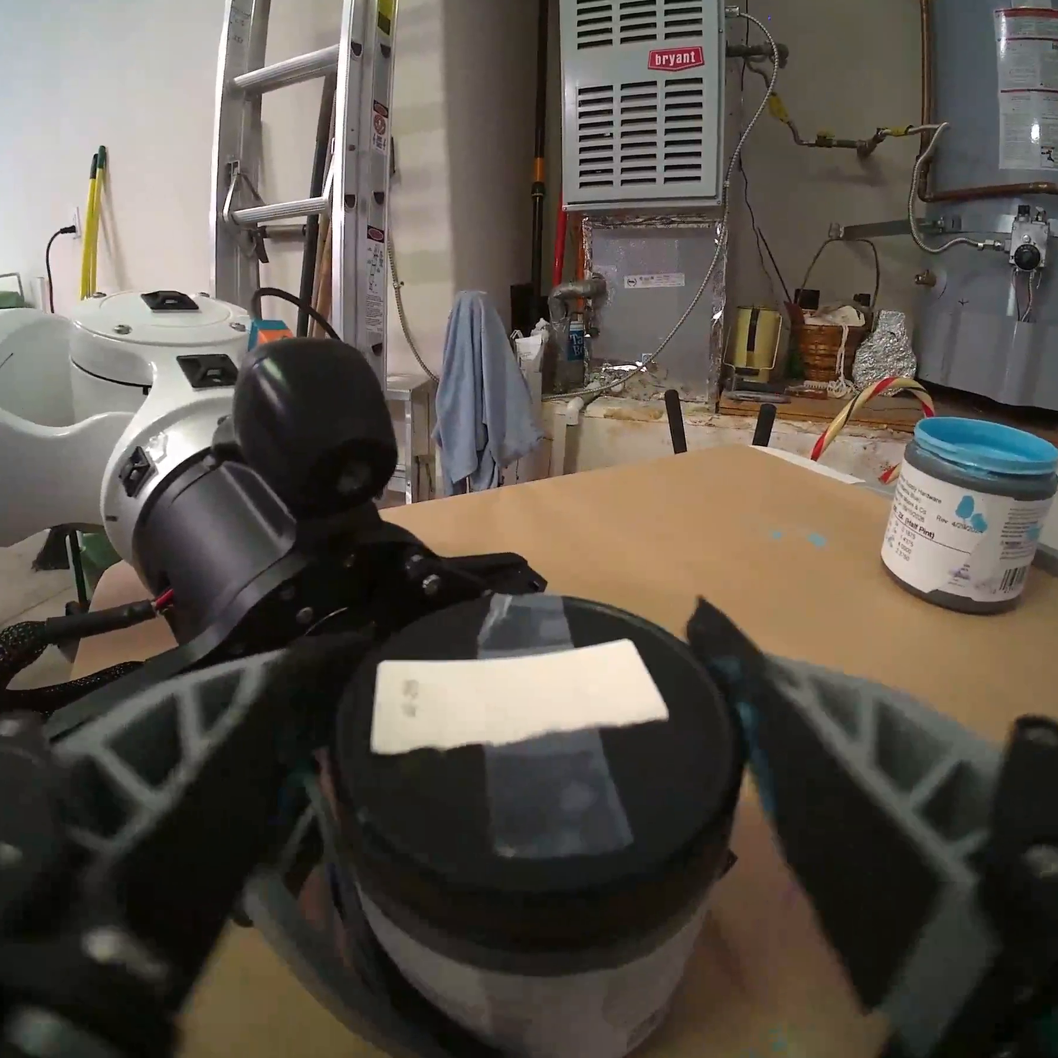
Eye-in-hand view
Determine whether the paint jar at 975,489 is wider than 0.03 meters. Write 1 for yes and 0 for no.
1

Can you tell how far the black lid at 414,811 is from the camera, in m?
0.069

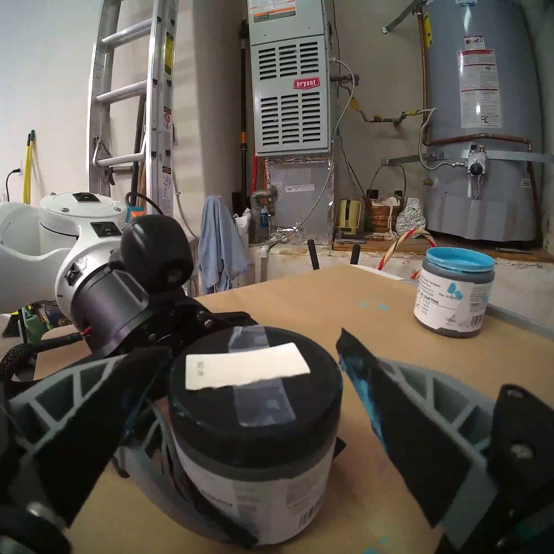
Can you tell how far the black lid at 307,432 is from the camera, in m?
0.079

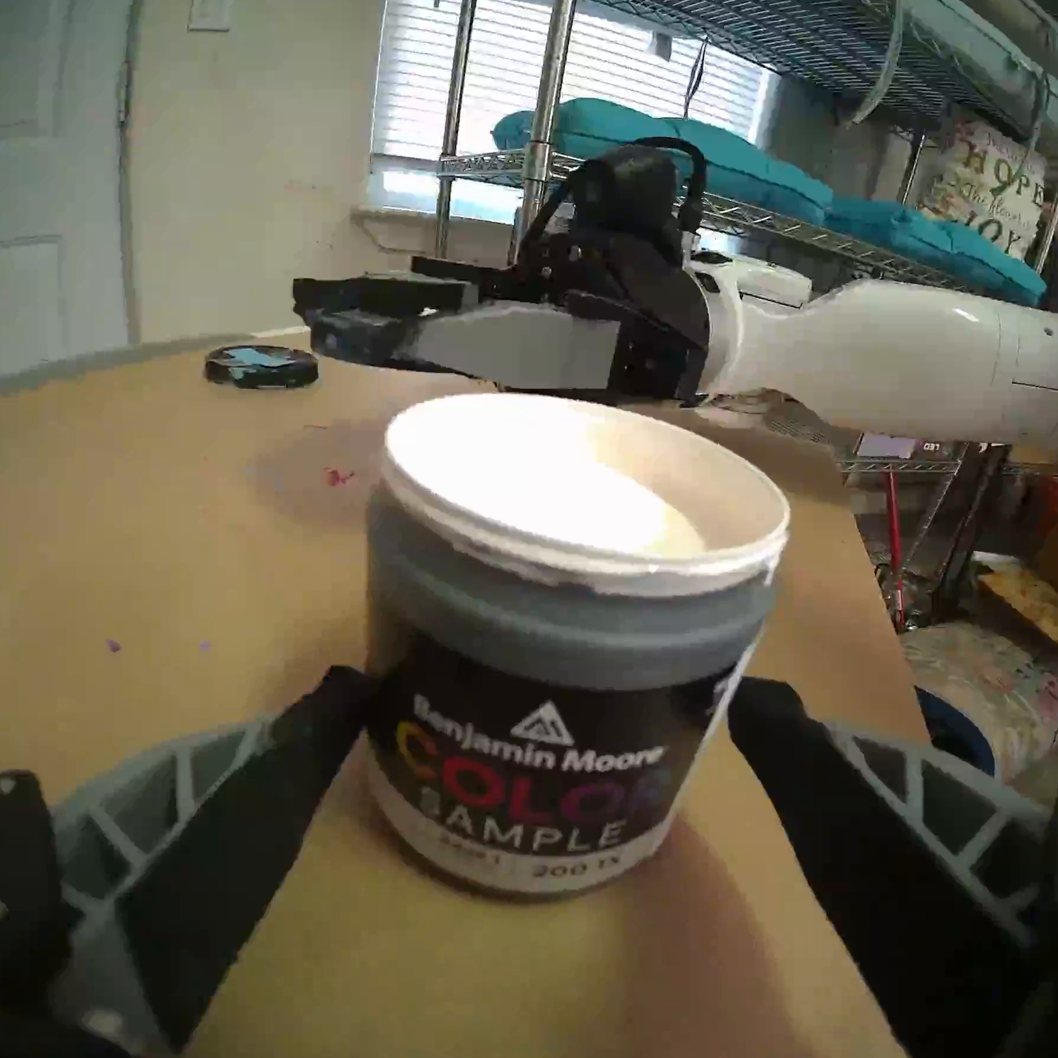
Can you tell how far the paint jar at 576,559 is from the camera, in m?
0.074

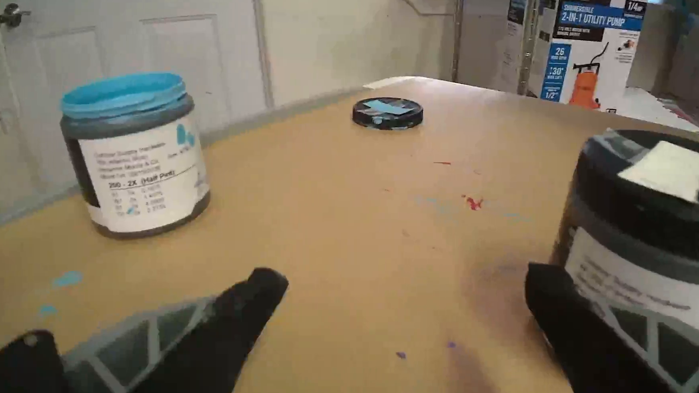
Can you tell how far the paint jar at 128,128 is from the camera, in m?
0.175

